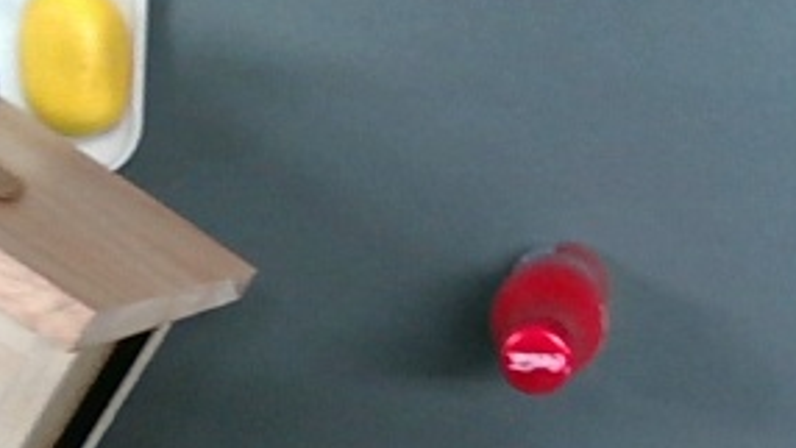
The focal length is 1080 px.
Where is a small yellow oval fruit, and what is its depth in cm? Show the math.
Pixel: (73, 23)
Edges: (18, 51), (132, 51)
Apparent size = 132 - 18 = 114 px
Actual size: about 5.5 cm
Distance from the camera = focal length * actual size / apparent size = 1080 * 5.5 / 114 = 52.1 cm
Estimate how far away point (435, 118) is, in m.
0.57
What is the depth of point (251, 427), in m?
0.63
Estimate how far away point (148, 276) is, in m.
0.36
